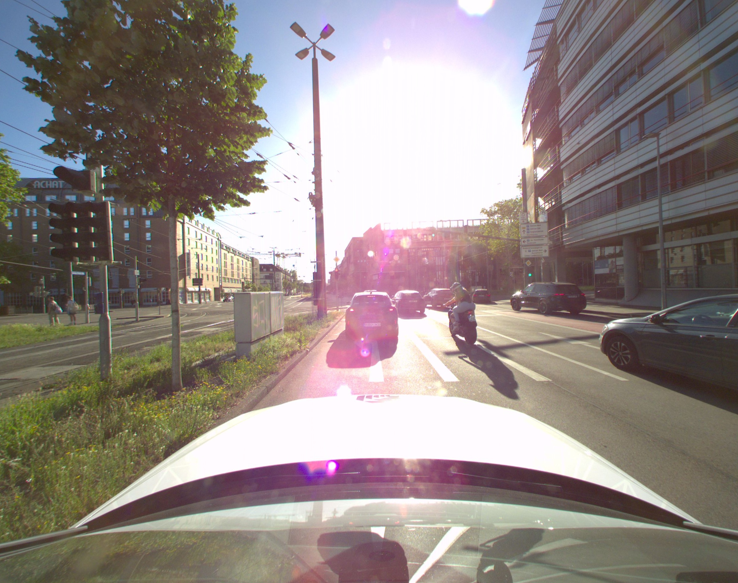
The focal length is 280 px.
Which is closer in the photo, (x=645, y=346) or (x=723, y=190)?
(x=645, y=346)

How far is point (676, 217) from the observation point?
13.1 m

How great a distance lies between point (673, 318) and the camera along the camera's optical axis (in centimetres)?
423

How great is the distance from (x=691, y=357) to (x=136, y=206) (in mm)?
8371

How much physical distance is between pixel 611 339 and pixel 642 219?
14.6m

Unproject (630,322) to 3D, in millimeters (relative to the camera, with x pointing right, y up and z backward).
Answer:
(4691, -555, -4913)

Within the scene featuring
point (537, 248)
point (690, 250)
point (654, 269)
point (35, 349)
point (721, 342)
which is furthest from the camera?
point (537, 248)

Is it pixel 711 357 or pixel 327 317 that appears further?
pixel 327 317

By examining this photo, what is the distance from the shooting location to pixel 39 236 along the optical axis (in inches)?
2429

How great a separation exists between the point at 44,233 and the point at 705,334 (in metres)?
95.0

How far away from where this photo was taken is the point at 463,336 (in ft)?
25.9

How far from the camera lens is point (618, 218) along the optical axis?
16.3m

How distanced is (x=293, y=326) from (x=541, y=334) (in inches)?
332

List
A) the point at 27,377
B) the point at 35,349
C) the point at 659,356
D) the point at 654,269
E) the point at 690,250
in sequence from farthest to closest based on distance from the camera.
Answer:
the point at 654,269, the point at 690,250, the point at 35,349, the point at 27,377, the point at 659,356

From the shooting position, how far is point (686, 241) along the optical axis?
13569mm

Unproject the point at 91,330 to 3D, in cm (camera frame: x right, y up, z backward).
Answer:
(-1449, -200, -1502)

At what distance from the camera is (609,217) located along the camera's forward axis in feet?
55.6

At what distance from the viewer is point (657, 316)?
4347 millimetres

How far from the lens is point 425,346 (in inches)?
288

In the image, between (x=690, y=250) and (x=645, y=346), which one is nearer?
(x=645, y=346)

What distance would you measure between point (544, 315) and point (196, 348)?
15.5m

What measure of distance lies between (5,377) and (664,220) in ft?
80.4

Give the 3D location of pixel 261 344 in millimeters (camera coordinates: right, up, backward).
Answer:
(-2509, -1215, -6645)
